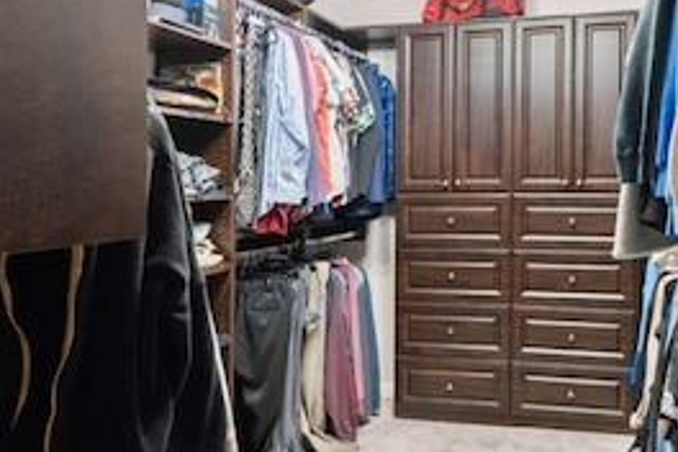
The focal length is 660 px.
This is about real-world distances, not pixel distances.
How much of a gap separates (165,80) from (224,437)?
1.79 metres

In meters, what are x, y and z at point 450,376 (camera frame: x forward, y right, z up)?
(3.51, 0.62, -0.79)

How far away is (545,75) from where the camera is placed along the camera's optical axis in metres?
3.21

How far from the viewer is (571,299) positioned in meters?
3.21

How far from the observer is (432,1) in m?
3.57

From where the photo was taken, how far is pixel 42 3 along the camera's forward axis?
60cm

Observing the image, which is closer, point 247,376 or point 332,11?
point 247,376

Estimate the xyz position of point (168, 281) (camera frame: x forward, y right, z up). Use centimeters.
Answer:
(92, -21, -7)

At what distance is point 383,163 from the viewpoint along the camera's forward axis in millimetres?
3800

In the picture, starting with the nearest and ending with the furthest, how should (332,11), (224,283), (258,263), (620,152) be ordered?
(620,152), (224,283), (258,263), (332,11)

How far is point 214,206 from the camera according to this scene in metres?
2.86

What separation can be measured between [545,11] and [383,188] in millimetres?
1357

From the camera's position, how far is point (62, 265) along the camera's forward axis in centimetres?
94

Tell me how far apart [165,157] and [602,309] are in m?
2.72

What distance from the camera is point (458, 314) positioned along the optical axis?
11.4ft

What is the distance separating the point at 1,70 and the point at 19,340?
45cm

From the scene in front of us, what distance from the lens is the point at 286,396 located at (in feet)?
10.2

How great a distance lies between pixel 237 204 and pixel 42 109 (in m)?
2.30

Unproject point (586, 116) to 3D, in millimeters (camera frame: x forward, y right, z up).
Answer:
(3128, 1256, 552)

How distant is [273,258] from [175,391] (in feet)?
8.52

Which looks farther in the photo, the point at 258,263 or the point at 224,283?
the point at 258,263

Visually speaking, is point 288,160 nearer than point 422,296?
Yes

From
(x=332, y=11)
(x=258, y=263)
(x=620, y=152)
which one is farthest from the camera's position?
(x=332, y=11)
